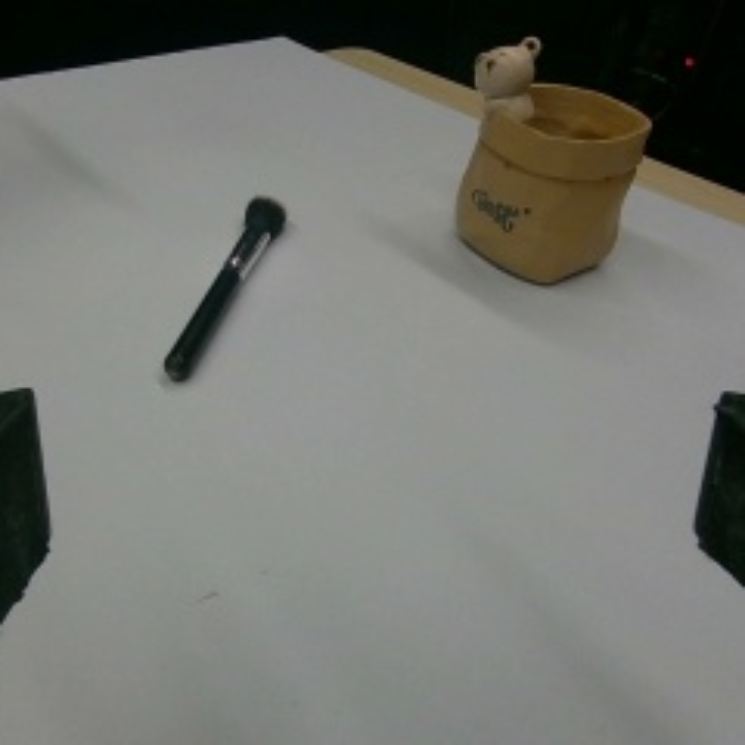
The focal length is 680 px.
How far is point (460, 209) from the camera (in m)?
0.368
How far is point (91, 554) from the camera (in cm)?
21.5
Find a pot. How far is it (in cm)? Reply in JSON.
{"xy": [554, 181], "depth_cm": 30.9}
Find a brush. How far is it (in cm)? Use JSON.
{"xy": [225, 290], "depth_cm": 32.0}
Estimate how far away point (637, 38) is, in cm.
192.7
